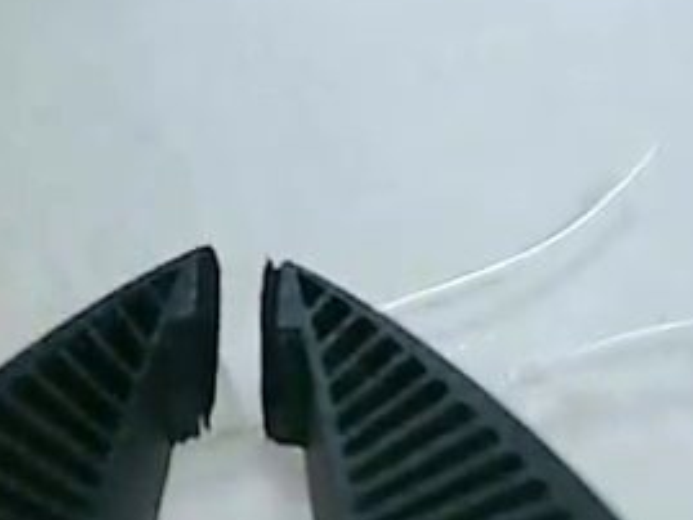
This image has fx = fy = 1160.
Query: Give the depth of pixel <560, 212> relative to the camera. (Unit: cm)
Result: 29.0 centimetres.
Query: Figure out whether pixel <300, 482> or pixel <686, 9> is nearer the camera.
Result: Pixel <300, 482>.
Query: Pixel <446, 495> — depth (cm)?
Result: 9.8 centimetres.
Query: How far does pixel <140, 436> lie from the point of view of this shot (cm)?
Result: 11.1 centimetres.
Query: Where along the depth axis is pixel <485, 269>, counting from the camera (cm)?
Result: 27.8 centimetres.
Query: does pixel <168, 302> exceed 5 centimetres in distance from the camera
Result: Yes.
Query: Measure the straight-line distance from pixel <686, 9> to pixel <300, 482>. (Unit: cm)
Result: 19.3 centimetres.
